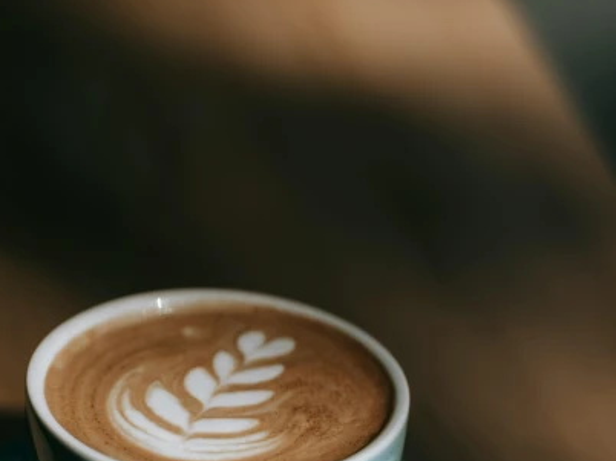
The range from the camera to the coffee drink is 57 centimeters.
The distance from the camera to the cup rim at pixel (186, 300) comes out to 60 centimeters.
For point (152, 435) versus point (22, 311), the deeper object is point (22, 311).
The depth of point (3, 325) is 72 centimeters.
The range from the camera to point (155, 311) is 60 centimeters.
